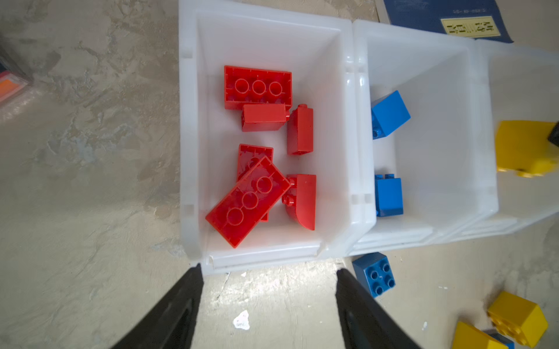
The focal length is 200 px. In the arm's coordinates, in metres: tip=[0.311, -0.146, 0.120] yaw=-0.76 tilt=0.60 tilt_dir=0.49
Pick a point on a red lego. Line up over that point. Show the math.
Red lego: at (239, 211)
Going straight down, the gripper lands at: (251, 246)
Error right in the picture ≈ -0.010 m
Error up in the picture ≈ 0.026 m
Picture right, in the arm's axes = (cos(yaw), sin(yaw)) = (cos(-0.76), sin(-0.76)) = (0.725, -0.689)
Picture up, in the arm's axes = (-sin(yaw), cos(yaw)) = (0.689, 0.725)
Move = error right × picture right + error up × picture up = -0.010 × (0.725, -0.689) + 0.026 × (0.689, 0.725) = (0.011, 0.026) m
Goal = tip + move = (0.311, -0.146) + (0.011, 0.026) = (0.322, -0.120) m
Distance to move = √(0.011² + 0.026²) = 0.028 m
Lined up before the move (within 0.02 m)? 0.028 ≥ 0.02, so no
